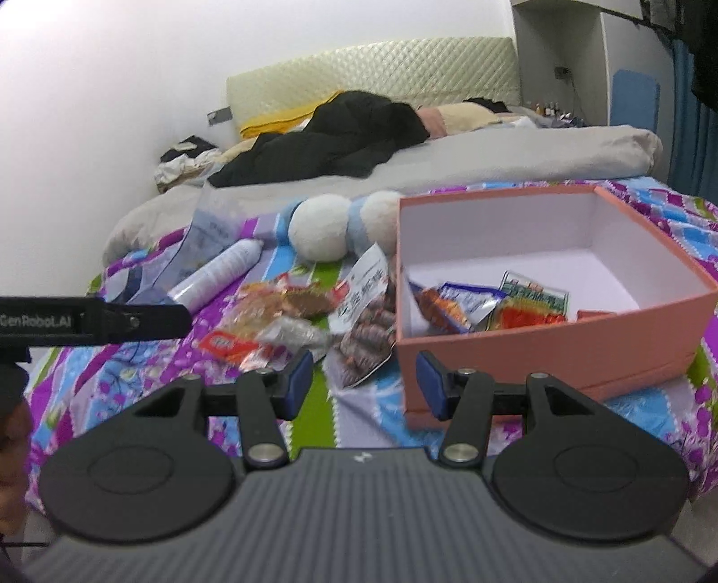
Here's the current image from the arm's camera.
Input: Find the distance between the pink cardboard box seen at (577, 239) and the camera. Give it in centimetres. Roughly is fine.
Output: Approx. 49 cm.
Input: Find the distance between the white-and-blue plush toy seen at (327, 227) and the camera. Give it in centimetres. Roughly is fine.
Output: Approx. 55 cm.
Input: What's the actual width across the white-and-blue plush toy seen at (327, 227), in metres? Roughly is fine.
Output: Approx. 0.11 m.
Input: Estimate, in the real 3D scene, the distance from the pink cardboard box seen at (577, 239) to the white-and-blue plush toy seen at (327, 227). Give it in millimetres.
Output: Approx. 431 mm.
